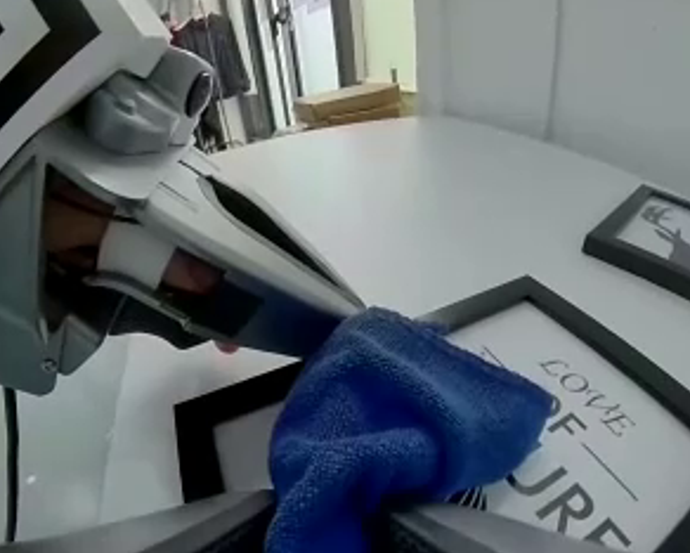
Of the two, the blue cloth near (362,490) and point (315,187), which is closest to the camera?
the blue cloth near (362,490)
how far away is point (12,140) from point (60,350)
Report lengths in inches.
2.9 in
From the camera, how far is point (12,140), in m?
0.058 m
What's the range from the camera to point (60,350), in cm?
9.9 cm
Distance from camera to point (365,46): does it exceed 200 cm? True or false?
false
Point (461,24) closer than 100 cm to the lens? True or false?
true
